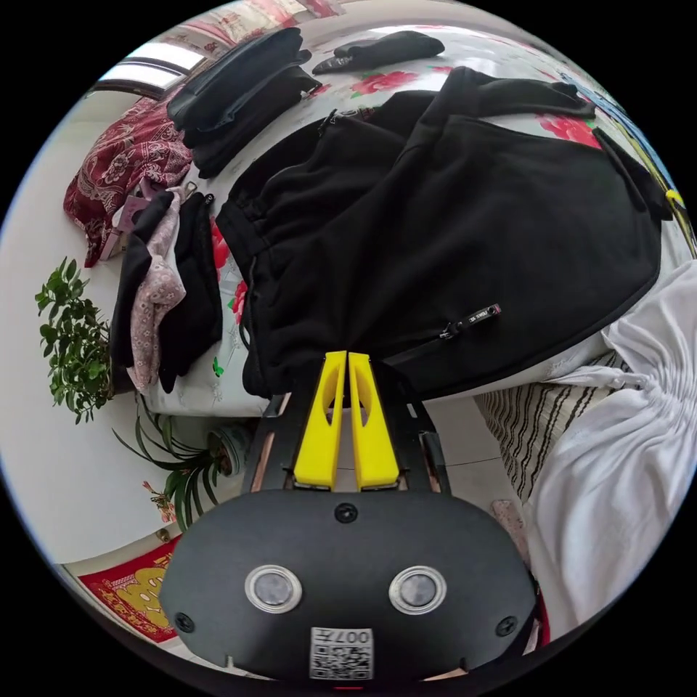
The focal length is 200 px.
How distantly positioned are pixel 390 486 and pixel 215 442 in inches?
40.59

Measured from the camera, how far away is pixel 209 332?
269mm

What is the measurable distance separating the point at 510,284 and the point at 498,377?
0.084 metres

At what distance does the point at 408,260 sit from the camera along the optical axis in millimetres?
167

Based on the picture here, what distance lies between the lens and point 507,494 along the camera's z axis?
751 mm

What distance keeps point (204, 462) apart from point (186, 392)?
2.123 ft

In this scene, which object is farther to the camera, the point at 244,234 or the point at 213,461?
the point at 213,461

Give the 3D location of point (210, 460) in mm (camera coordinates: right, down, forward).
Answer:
(-661, 500, 744)

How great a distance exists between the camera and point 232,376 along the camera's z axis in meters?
0.275

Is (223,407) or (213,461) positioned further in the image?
(213,461)

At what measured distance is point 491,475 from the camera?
78.7cm

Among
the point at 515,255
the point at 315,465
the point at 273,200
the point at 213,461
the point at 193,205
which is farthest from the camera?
the point at 213,461

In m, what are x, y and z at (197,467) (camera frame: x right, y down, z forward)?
(-0.705, 0.520, 0.691)

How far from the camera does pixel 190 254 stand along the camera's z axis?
0.258m

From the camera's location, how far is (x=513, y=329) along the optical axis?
14.4 centimetres

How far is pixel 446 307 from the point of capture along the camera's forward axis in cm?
16.6

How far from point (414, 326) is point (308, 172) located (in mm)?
232

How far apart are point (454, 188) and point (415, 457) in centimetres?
21.3

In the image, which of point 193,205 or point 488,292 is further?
point 193,205

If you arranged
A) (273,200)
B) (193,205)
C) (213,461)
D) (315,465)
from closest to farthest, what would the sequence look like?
(315,465)
(273,200)
(193,205)
(213,461)

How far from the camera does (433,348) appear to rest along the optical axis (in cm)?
17.3

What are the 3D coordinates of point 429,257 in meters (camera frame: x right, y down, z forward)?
(0.068, -0.084, 0.159)

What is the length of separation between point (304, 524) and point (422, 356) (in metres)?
0.161
